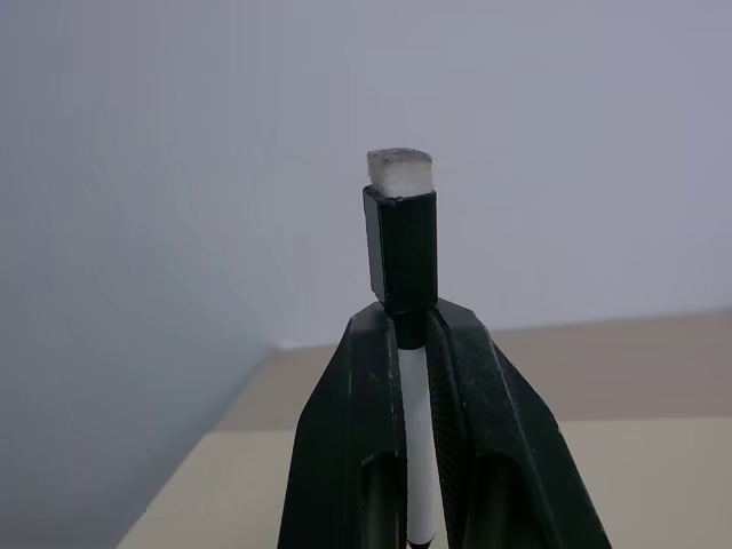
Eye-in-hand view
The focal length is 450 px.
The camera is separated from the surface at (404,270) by 8.8 cm.
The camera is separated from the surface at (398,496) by 6.2 cm.
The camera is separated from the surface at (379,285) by 9.3 cm.
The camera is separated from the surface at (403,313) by 9.1 cm.
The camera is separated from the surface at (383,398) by 6.6 cm.
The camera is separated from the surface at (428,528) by 10.8 cm.
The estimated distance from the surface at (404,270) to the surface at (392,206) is 1.3 cm.
